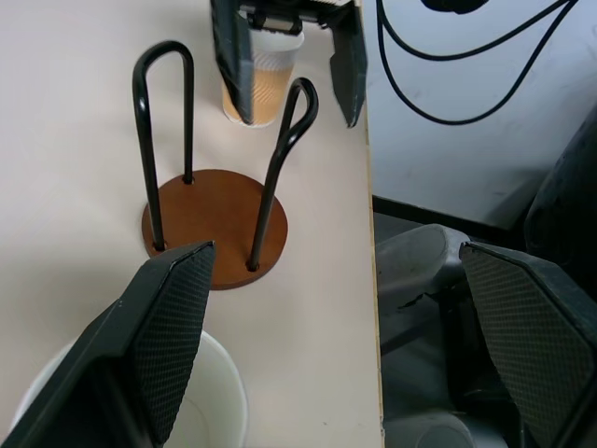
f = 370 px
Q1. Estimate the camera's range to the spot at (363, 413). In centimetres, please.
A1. 22.9

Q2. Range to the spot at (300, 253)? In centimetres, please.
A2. 28.3

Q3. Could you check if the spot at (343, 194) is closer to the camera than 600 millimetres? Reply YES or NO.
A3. YES

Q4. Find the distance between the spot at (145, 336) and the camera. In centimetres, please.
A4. 6.2

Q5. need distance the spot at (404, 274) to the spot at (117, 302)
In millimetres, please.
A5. 461

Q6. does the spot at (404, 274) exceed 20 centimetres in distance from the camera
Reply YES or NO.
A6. YES

